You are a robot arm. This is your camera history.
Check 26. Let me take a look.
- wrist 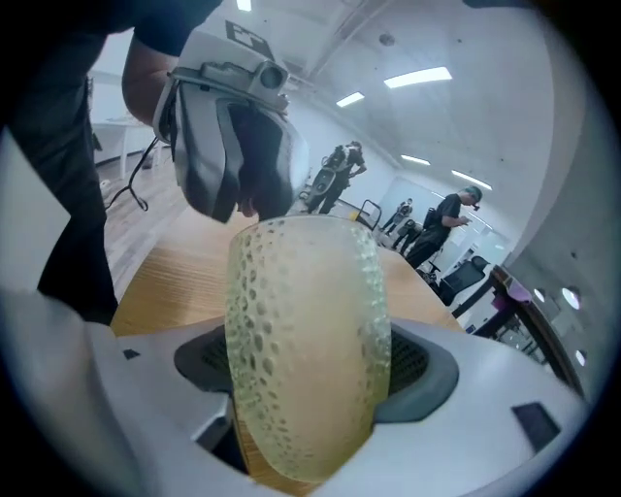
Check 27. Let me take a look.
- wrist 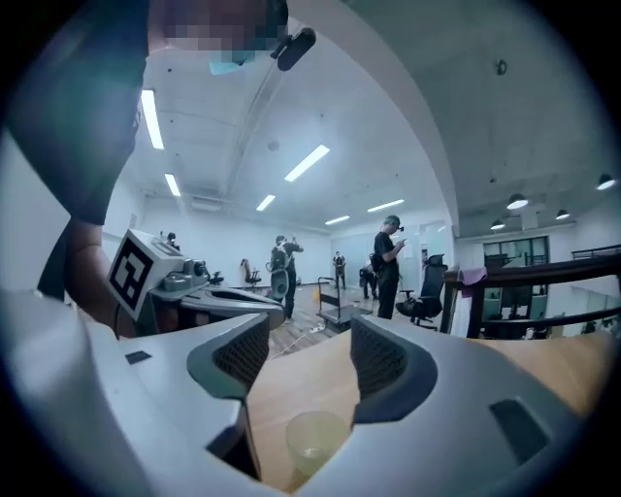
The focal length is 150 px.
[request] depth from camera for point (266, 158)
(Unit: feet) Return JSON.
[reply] {"value_ft": 10.5}
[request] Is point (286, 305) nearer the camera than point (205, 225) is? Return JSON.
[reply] {"value": true}
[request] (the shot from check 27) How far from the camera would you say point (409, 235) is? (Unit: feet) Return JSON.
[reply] {"value_ft": 14.8}
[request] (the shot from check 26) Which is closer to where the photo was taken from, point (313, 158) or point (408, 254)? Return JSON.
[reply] {"value": "point (408, 254)"}
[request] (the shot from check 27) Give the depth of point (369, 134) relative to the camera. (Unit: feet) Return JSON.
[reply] {"value_ft": 8.0}
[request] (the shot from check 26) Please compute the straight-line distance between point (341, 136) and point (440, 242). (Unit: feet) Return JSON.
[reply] {"value_ft": 17.0}
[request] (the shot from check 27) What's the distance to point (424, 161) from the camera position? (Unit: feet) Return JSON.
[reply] {"value_ft": 9.4}
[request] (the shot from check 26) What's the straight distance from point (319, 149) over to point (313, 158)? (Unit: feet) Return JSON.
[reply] {"value_ft": 1.3}
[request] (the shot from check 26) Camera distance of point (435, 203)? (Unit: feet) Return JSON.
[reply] {"value_ft": 13.3}
